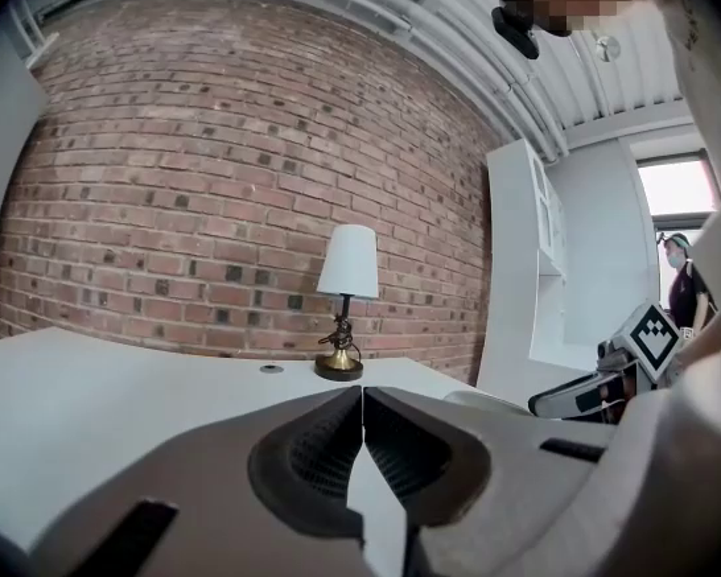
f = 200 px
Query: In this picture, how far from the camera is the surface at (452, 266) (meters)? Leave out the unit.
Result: 0.870
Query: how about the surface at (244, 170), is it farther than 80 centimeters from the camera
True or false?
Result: false
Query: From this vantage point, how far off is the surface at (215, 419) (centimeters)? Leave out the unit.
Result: 22.3
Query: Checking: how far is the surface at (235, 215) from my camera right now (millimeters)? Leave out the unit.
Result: 467
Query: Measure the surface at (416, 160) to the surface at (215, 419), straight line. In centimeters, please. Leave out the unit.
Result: 103.3
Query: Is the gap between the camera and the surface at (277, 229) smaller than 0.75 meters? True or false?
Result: true
